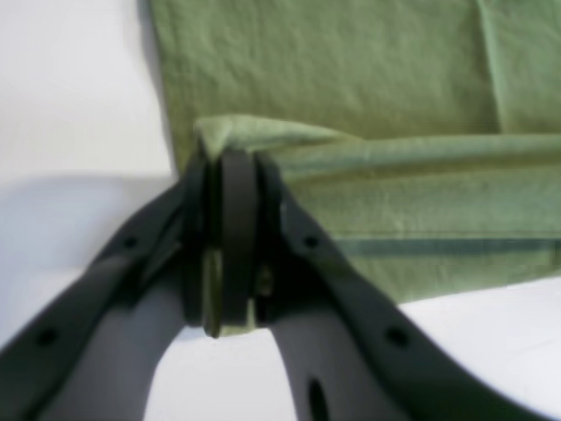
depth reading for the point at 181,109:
18.8 centimetres
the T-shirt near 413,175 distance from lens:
19.2 centimetres
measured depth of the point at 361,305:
7.2 centimetres
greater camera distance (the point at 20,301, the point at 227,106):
the point at 227,106
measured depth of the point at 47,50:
17.4 centimetres
